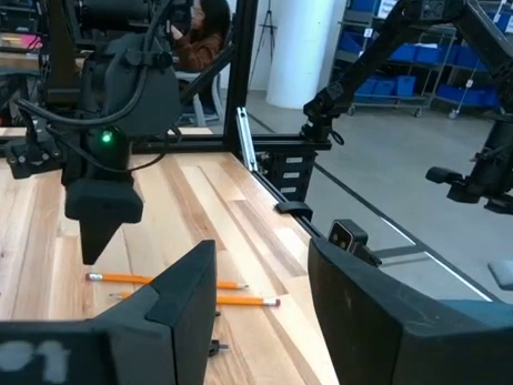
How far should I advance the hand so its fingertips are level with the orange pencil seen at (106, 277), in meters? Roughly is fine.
0.26 meters.
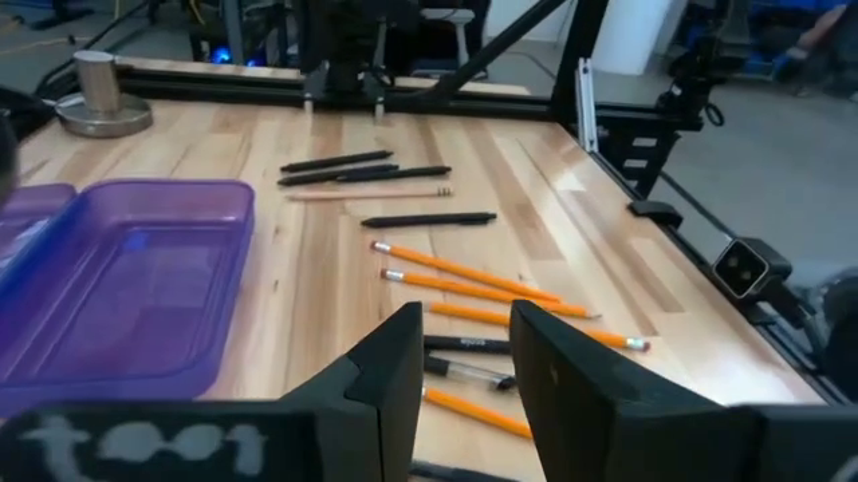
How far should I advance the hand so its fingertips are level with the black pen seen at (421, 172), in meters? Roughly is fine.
0.43 meters.
